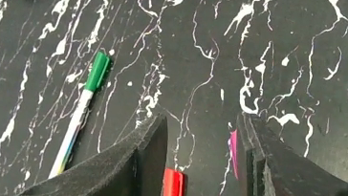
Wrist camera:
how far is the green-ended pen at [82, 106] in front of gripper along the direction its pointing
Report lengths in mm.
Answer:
around 134 mm
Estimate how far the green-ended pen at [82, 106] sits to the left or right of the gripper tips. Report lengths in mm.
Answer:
127 mm left
